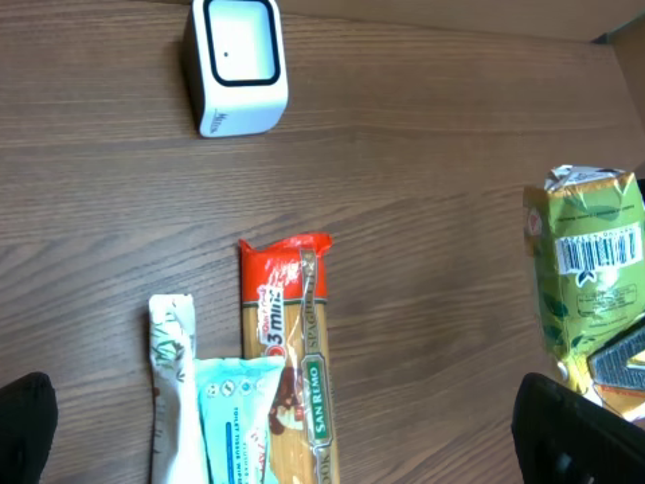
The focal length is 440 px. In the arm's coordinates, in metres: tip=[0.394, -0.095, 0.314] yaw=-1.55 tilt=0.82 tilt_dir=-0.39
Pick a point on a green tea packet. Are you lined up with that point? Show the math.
Green tea packet: pixel (602, 274)
Going straight down, the gripper lands at: (131, 373)
Gap right in the image ~ 0.180 m
Gap up in the image ~ 0.048 m
Image right, in the arm's axes = (cos(yaw), sin(yaw)) = (cos(-1.55), sin(-1.55)) = (0.021, -1.000)
Image up, in the arm's axes = (-sin(yaw), cos(yaw)) = (1.000, 0.021)
Move = gap right * image right + gap up * image up = 0.180 * (0.021, -1.000) + 0.048 * (1.000, 0.021) = (0.052, -0.179) m
Goal = tip + move = (0.394, -0.095) + (0.052, -0.179) = (0.446, -0.274) m
Length of the move = sqrt(0.052**2 + (-0.179)**2) = 0.186 m
Lined up (within 0.02 m)? 0.186 >= 0.02, so no
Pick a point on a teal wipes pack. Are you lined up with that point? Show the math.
Teal wipes pack: pixel (238, 382)
Going straight down, the gripper lands at: (131, 373)
Gap right in the image ~ 0.086 m
Gap up in the image ~ -0.007 m
Image right, in the arm's axes = (cos(yaw), sin(yaw)) = (cos(-1.55), sin(-1.55)) = (0.021, -1.000)
Image up, in the arm's axes = (-sin(yaw), cos(yaw)) = (1.000, 0.021)
Move = gap right * image right + gap up * image up = 0.086 * (0.021, -1.000) + (-0.007) * (1.000, 0.021) = (-0.005, -0.086) m
Goal = tip + move = (0.394, -0.095) + (-0.005, -0.086) = (0.389, -0.181) m
Length of the move = sqrt((-0.005)**2 + (-0.086)**2) = 0.086 m
Lined up (within 0.02 m)? 0.086 >= 0.02, so no
